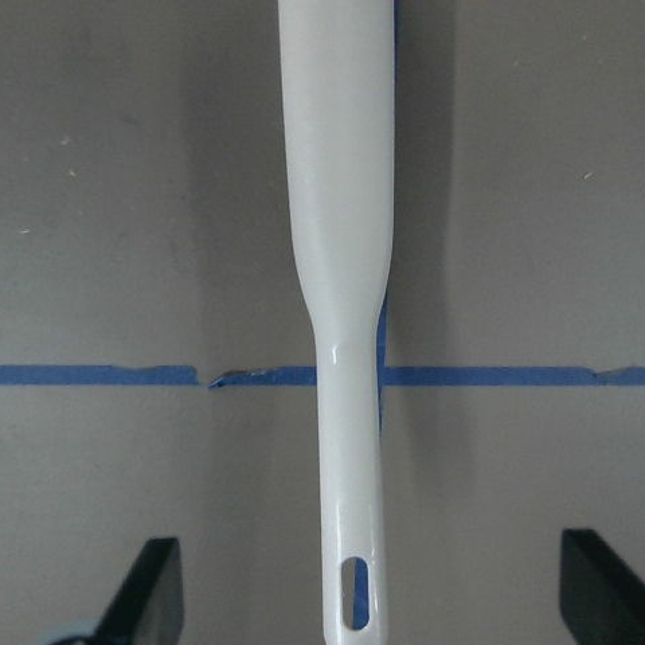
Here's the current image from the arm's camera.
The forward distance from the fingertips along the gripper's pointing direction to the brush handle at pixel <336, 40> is 6.4 centimeters.
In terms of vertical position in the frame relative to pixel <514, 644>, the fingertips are further up.
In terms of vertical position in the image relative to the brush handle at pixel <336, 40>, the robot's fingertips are further down.
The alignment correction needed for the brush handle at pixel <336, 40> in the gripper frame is 0.7 centimeters to the left and 14.7 centimeters up.
